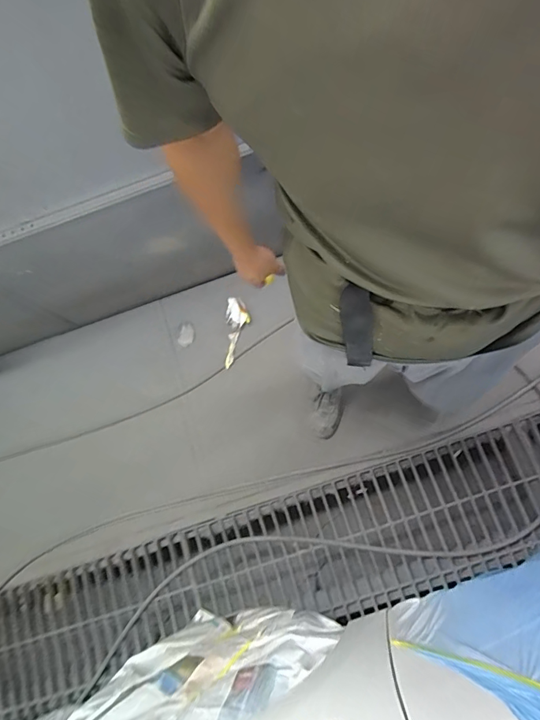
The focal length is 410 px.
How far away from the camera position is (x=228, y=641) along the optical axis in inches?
40.19

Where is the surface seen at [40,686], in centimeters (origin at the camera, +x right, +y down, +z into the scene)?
(-71.4, 101.6, 128.3)

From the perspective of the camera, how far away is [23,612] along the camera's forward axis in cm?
132.3

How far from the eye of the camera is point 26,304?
132.0cm

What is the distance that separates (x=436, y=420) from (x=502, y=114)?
124.6 centimetres

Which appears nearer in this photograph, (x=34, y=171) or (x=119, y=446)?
(x=34, y=171)

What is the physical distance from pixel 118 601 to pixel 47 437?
578mm

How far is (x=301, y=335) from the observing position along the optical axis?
4.622 ft

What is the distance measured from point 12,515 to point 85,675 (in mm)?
583

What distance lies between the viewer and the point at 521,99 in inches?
7.55

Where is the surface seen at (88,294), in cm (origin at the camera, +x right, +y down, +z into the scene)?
(-61.0, -21.9, 139.7)

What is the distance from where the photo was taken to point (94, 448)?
139.3 centimetres

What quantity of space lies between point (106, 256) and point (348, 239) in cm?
109.1

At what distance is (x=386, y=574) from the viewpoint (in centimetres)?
126.8

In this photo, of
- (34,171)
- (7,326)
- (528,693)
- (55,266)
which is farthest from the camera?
(7,326)

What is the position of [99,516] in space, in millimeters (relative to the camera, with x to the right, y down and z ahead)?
(-560, 516, 1359)

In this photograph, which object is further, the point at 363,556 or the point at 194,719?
the point at 363,556

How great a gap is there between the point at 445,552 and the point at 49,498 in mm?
1274

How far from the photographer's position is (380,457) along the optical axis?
1344 millimetres

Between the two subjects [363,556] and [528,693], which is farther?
[363,556]

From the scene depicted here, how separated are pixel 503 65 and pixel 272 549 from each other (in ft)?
4.53

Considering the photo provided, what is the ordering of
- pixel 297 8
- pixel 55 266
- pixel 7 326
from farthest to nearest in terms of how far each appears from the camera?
1. pixel 7 326
2. pixel 55 266
3. pixel 297 8

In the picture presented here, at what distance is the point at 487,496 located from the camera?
1.29 meters
